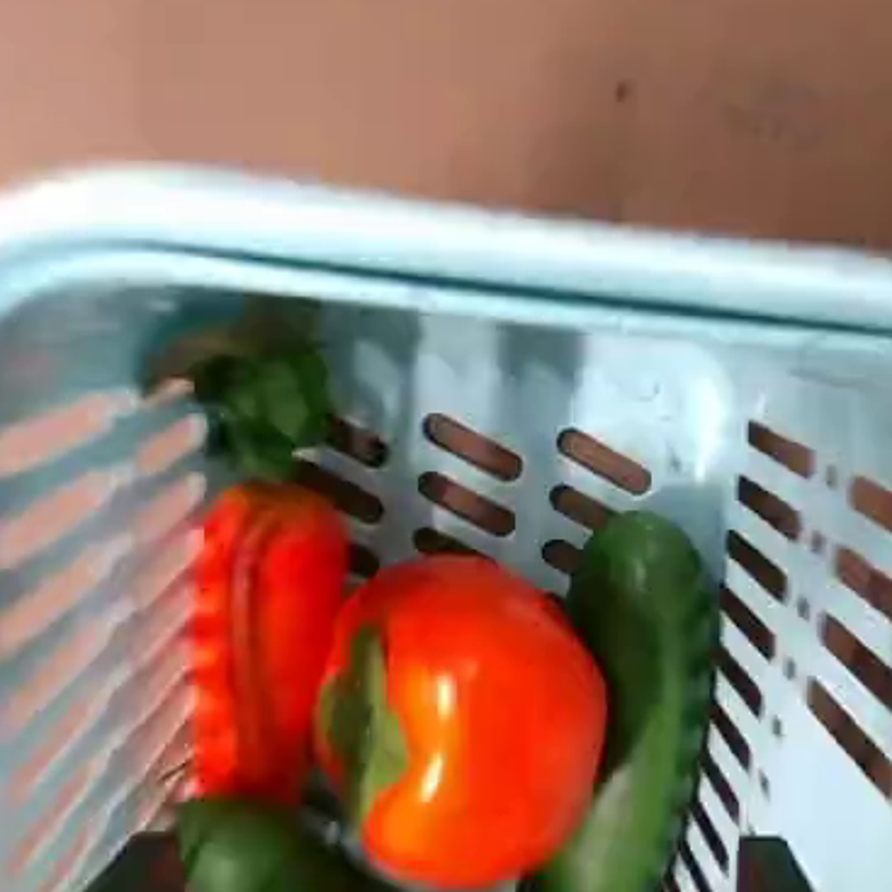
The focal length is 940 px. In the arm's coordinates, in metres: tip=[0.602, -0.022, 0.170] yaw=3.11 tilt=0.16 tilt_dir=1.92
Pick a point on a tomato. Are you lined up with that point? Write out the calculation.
Tomato: pixel (463, 698)
Where the gripper would land: (464, 655)
Gap right in the picture ~ -0.001 m
Gap up in the picture ~ -0.010 m
Picture right, in the arm's axes = (cos(yaw), sin(yaw)) = (cos(3.11), sin(3.11)) = (-1.000, 0.032)
Picture up, in the arm's axes = (-sin(yaw), cos(yaw)) = (-0.032, -1.000)
Move = gap right * picture right + gap up * picture up = -0.001 * (-1.000, 0.032) + (-0.010) * (-0.032, -1.000) = (0.001, 0.010) m
Target = tip + move = (0.602, -0.022) + (0.001, 0.010) = (0.603, -0.012) m
Length of the move = sqrt(0.001**2 + 0.010**2) = 0.010 m
Lined up (within 0.02 m)? 0.010 < 0.02, so yes
